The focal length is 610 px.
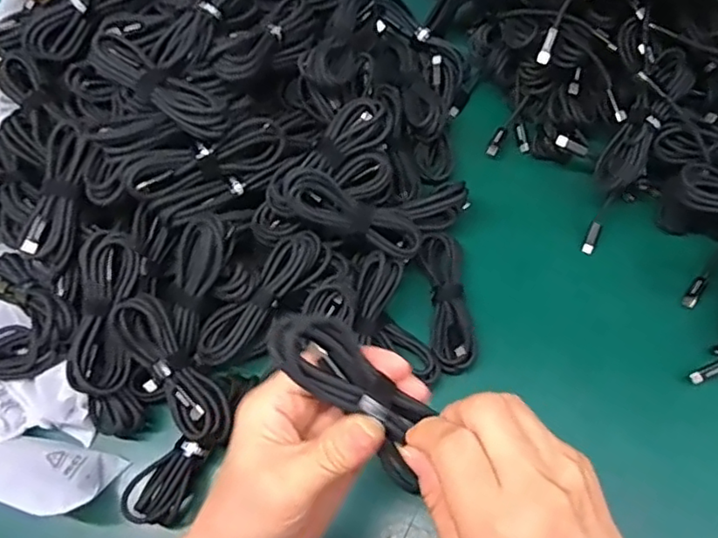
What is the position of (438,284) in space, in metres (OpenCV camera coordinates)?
(0.063, 0.012, 0.467)

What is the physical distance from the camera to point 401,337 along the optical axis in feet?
1.49

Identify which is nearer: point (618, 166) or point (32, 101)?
point (618, 166)

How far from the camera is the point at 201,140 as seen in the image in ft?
1.47

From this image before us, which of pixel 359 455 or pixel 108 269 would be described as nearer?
pixel 359 455

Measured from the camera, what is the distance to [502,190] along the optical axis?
1.789 feet

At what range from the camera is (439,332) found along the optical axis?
0.45 meters

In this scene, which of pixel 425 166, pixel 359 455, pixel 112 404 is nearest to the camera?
pixel 359 455

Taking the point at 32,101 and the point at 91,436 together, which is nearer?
the point at 91,436

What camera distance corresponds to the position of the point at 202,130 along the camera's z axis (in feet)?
1.46

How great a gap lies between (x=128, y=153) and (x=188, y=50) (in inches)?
3.67

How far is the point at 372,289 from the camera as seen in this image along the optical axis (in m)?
0.45

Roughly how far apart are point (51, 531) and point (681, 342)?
0.49 m

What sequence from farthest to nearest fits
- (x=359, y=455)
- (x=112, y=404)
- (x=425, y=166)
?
(x=425, y=166) > (x=112, y=404) > (x=359, y=455)

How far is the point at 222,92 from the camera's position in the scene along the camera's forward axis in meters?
0.47

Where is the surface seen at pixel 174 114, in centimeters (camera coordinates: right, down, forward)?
(-12.4, -10.5, 44.8)

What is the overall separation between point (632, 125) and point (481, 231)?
16.3 cm

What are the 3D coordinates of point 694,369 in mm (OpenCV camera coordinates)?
(248, 74, 417)

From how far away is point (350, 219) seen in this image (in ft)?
1.46

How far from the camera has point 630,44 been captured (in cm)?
46.9

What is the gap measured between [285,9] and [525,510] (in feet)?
1.41

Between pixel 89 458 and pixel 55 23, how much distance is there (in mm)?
339

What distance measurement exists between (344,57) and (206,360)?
25.0 cm
